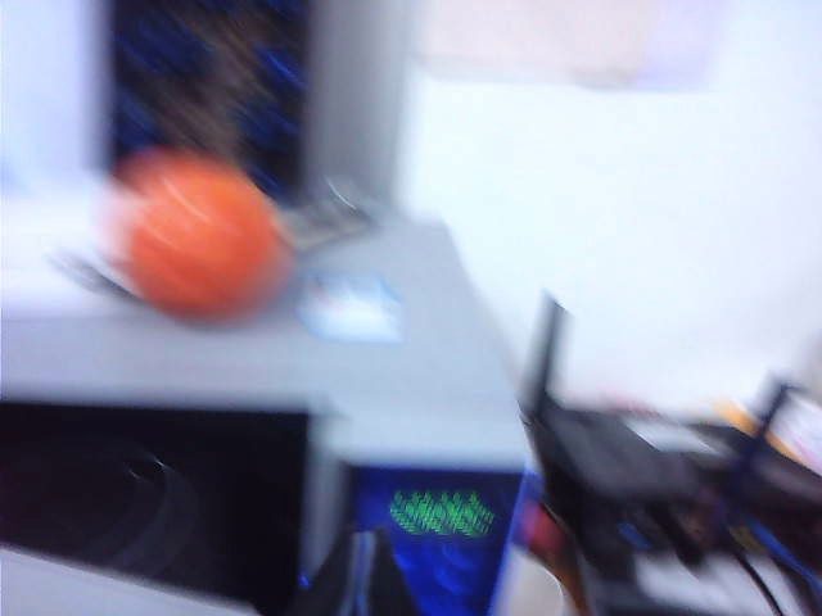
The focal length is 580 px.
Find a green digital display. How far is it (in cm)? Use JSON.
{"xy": [420, 512], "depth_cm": 22.8}
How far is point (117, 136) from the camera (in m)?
0.627
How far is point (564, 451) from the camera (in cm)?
52.8
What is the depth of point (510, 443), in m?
0.231
